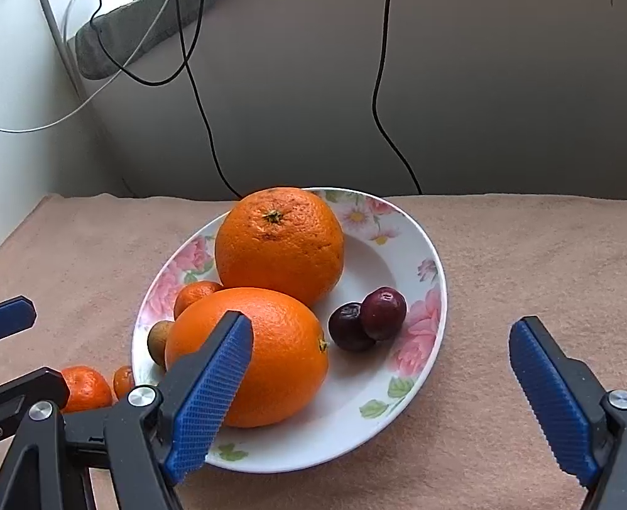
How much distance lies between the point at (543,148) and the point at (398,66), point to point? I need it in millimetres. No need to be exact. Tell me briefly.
They're about 171 mm apart.

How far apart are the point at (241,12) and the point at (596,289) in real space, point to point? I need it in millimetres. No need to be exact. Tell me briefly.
~388 mm

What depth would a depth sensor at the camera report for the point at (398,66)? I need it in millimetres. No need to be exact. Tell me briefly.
Its depth is about 324 mm.

